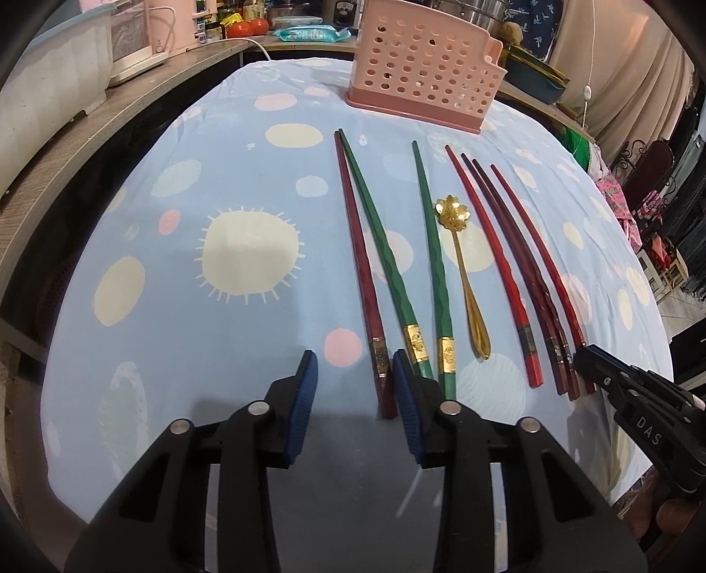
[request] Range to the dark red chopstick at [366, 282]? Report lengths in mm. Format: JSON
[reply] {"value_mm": 150}
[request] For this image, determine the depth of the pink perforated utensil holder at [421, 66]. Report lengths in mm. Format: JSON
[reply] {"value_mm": 222}
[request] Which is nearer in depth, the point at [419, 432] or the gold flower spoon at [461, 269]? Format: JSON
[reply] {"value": "point at [419, 432]"}
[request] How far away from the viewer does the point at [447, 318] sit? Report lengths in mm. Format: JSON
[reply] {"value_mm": 144}
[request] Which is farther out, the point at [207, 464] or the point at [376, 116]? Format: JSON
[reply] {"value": "point at [376, 116]"}
